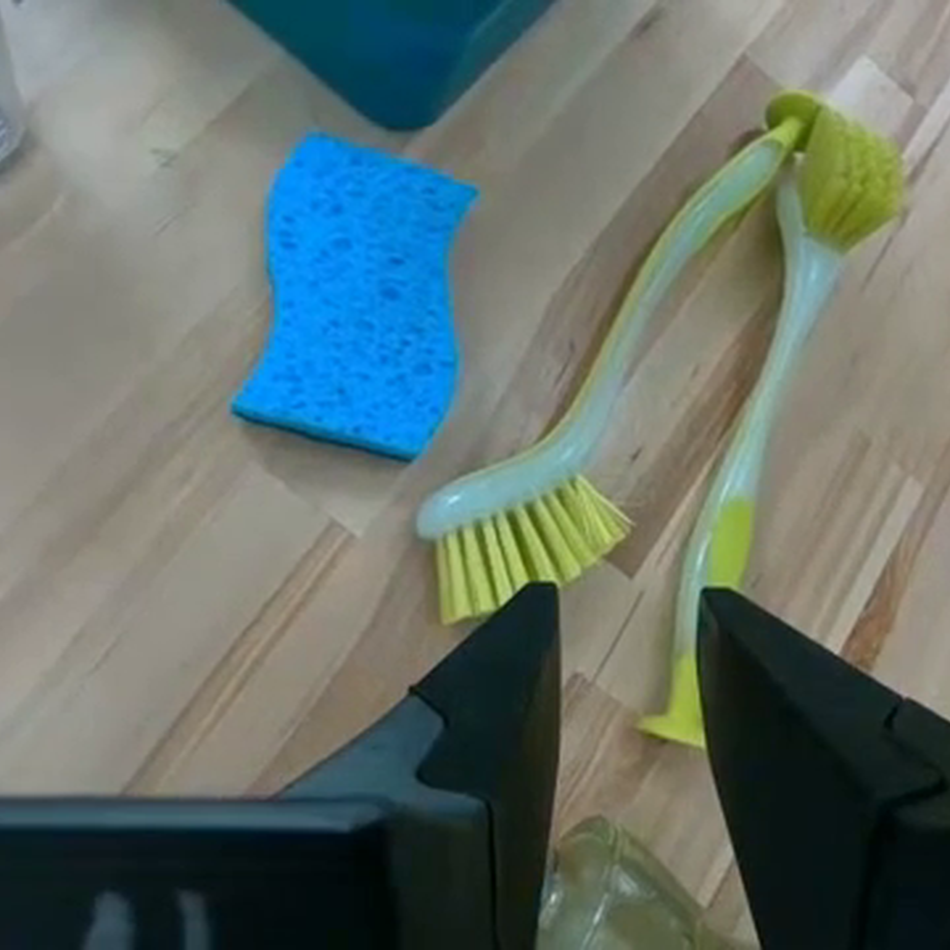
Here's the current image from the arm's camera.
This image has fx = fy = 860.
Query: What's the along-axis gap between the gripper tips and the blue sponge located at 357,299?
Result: 19.9 cm
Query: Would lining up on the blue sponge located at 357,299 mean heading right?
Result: nope
